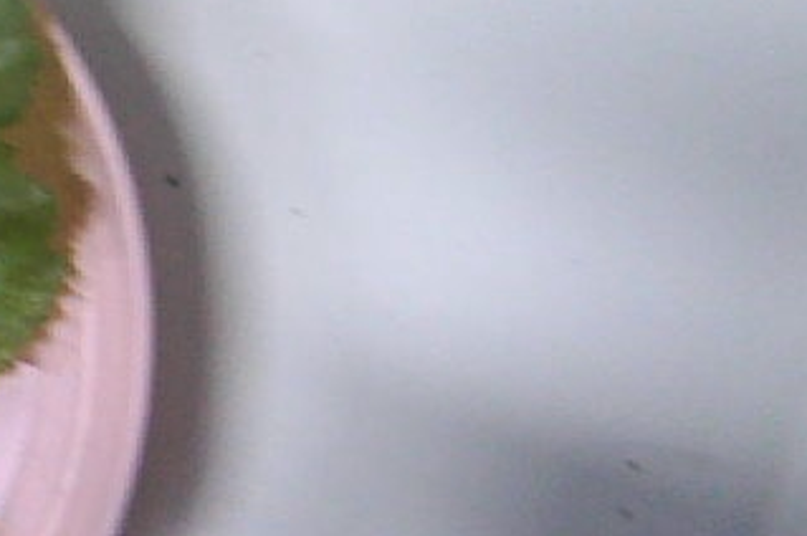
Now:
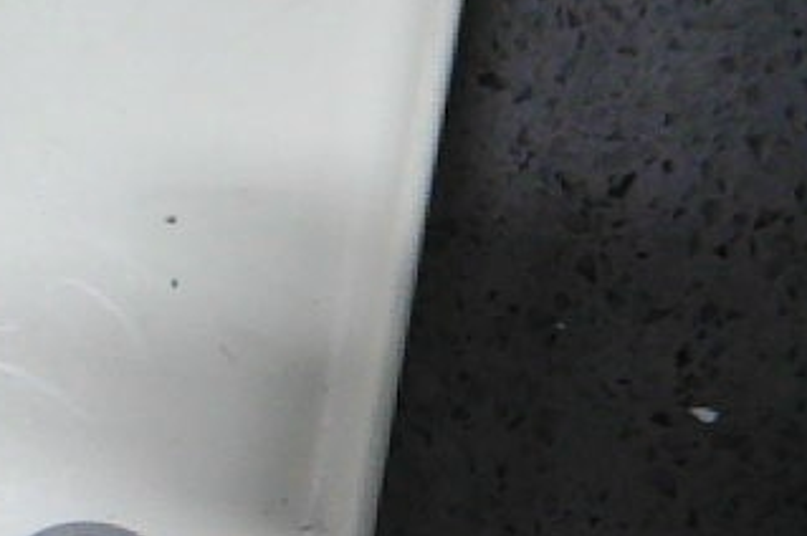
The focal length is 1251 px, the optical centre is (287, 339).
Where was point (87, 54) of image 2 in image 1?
[591, 332]
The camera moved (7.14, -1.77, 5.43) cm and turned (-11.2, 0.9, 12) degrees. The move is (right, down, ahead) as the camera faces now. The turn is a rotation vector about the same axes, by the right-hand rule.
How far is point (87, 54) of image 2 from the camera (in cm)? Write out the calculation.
Match in image 1: (591, 332)
Lens distortion: small
With the camera's turn undone = (591, 332) rotated by (11.2, -0.9, -12) degrees = (544, 23)
Parallax in x = 544 − 87 = 457 px
Pixels from centre = 544 − 287 = 257 px
Depth = (focal length × move right − pixels from centre × move ahead) ÷ parallax = (1251 × 7.14 − 257 × 5.43) ÷ 457 = (8932.14 − 1395.51) ÷ 457 = 7536.63 ÷ 457 = 16.5 cm
